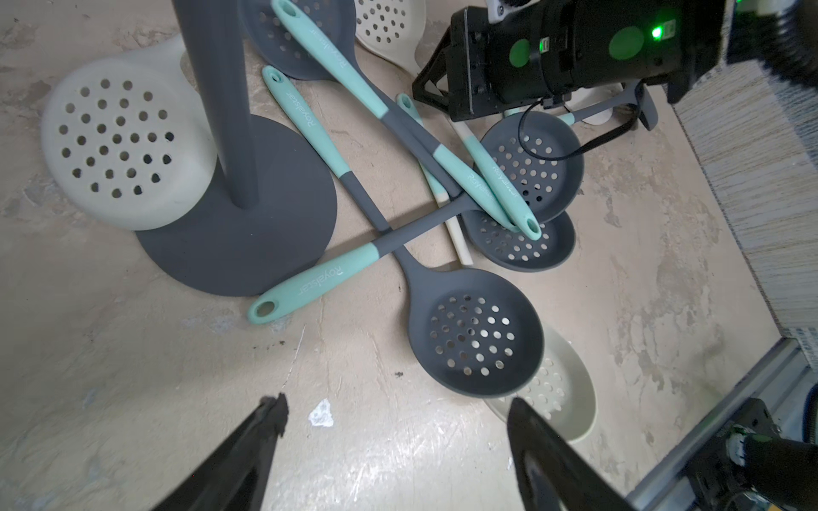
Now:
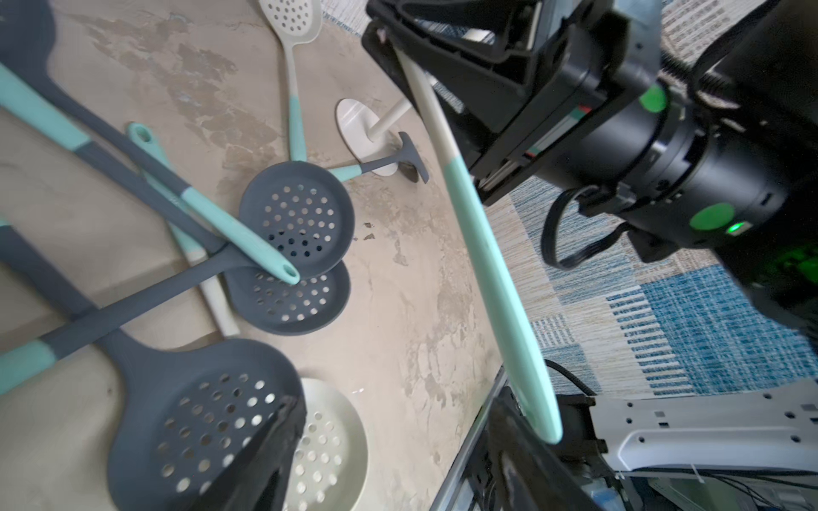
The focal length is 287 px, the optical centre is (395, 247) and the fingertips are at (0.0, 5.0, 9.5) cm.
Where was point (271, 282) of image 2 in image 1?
[494, 225]
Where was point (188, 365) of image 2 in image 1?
[443, 281]
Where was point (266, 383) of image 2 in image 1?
[500, 309]
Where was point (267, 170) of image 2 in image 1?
[497, 124]
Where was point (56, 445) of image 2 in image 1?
[379, 313]
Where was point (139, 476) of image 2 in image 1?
[424, 347]
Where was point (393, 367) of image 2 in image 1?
[602, 331]
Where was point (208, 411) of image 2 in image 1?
[459, 319]
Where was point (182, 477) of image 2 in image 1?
[449, 358]
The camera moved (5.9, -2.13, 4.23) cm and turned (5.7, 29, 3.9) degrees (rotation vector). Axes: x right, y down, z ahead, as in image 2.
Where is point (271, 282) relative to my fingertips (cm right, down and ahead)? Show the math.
Match in image 1: (494, 225)
Lens distortion: small
Without the rotation = (494, 225) rotated by (-5.7, -29, -3.9) degrees = (344, 253)
Parallax in x = 344 - 271 = 73 px
Pixels from centre = 344 - 395 = -51 px
Depth = (focal length * move right - pixels from centre * move ahead) / parallax = (287 * 5.9 - (-51) * 4.23) / 73 = (1693.3 - (-215.73)) / 73 = 1909.03 / 73 = 26.2 cm
Right of the camera: about -11.3 cm
Down from the camera: about 2.9 cm
From the fingertips = (right, down, depth) - fingertips = (-11.3, 2.9, 26.2) - (0.0, 5.0, 9.5) = (-11.3, -2.1, 16.7) cm
Between the fingers? no
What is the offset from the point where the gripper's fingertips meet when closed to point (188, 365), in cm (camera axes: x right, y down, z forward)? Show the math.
Match in image 1: (443, 281)
Lens distortion: small
Without the rotation = (443, 281) rotated by (-5.7, -29, -3.9) degrees = (296, 315)
Parallax in x = 296 - 188 = 108 px
Pixels from centre = 296 - 395 = -99 px
Depth = (focal length * move right - pixels from centre * move ahead) / parallax = (287 * 5.9 - (-99) * 4.23) / 108 = (1693.3 - (-418.77)) / 108 = 2112.07 / 108 = 19.6 cm
Right of the camera: about -14.2 cm
Down from the camera: about 7.5 cm
From the fingertips = (right, down, depth) - fingertips = (-14.2, 7.5, 19.6) - (0.0, 5.0, 9.5) = (-14.2, 2.5, 10.1) cm
Between the fingers? no
